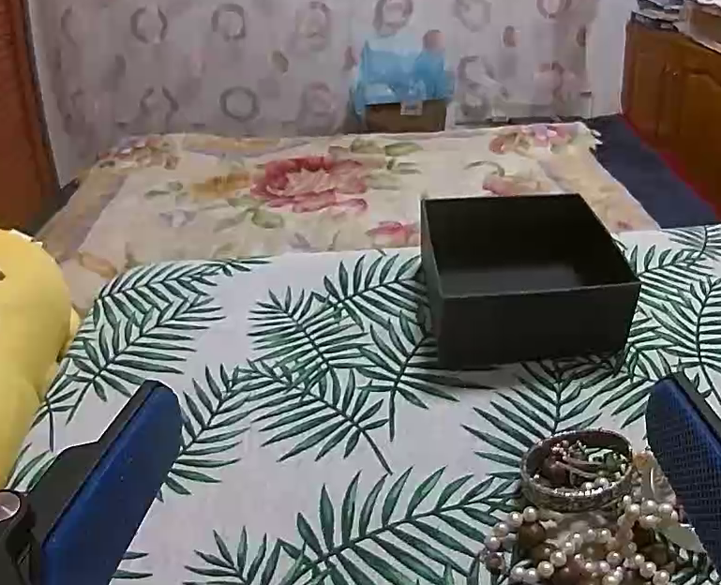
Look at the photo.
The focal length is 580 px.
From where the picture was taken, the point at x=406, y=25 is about 203.0 centimeters away.
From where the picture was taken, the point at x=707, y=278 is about 41.0 centimeters away.
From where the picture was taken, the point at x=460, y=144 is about 143.2 centimeters away.
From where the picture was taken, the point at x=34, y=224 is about 112.2 centimeters away.
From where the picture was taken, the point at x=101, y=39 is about 192.4 centimeters away.
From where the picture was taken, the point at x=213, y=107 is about 212.1 centimeters away.
